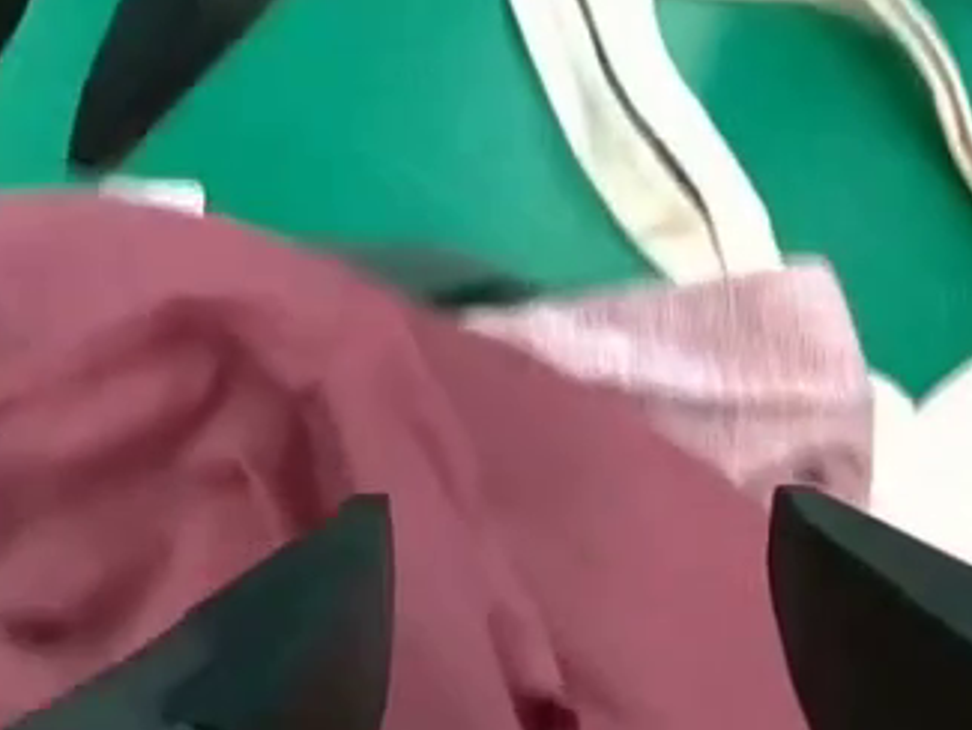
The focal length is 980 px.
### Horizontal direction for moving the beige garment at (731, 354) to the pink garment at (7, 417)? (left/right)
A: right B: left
B: left

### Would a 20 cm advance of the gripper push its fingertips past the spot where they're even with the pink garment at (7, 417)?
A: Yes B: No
A: Yes

